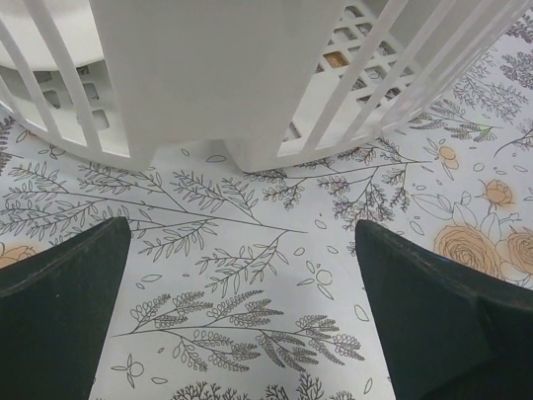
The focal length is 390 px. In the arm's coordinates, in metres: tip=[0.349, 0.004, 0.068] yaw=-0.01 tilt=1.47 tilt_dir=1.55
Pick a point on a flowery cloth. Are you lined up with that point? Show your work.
Flowery cloth: pixel (243, 318)
Where the gripper would land if lowered vertically: (226, 273)
Gap right in the picture ~ 0.008 m
Gap up in the picture ~ -0.021 m
Picture right, in the arm's axes = (cos(yaw), sin(yaw)) = (cos(-0.01), sin(-0.01)) = (1.000, -0.010)
Picture up, in the arm's axes = (-sin(yaw), cos(yaw)) = (0.010, 1.000)
Move = gap right * picture right + gap up * picture up = 0.008 * (1.000, -0.010) + (-0.021) * (0.010, 1.000) = (0.008, -0.021) m
New position = tip + move = (0.349, 0.004) + (0.008, -0.021) = (0.357, -0.017) m
Distance to move = sqrt(0.008**2 + (-0.021)**2) = 0.022 m
Lined up (within 0.02 m)? 0.022 >= 0.02, so no
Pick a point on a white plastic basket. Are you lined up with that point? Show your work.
White plastic basket: pixel (121, 48)
Where the gripper would land if lowered vertically: (226, 273)
Gap right in the picture ~ -0.046 m
Gap up in the picture ~ 0.036 m
Picture right, in the arm's axes = (cos(yaw), sin(yaw)) = (cos(-0.01), sin(-0.01)) = (1.000, -0.010)
Picture up, in the arm's axes = (-sin(yaw), cos(yaw)) = (0.010, 1.000)
Move = gap right * picture right + gap up * picture up = -0.046 * (1.000, -0.010) + 0.036 * (0.010, 1.000) = (-0.046, 0.036) m
New position = tip + move = (0.349, 0.004) + (-0.046, 0.036) = (0.303, 0.040) m
Distance to move = sqrt((-0.046)**2 + 0.036**2) = 0.058 m
Lined up (within 0.02 m)? 0.058 >= 0.02, so no
